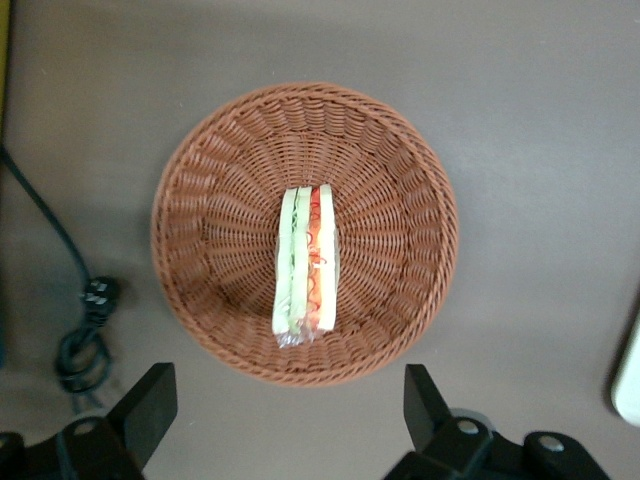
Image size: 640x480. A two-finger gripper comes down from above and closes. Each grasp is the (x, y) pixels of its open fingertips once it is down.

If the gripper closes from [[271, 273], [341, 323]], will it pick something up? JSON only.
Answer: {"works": false, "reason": "slips"}

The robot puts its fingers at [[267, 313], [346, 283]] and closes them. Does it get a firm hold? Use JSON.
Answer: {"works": true}

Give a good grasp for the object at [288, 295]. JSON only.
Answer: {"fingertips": [[267, 289], [346, 288]]}

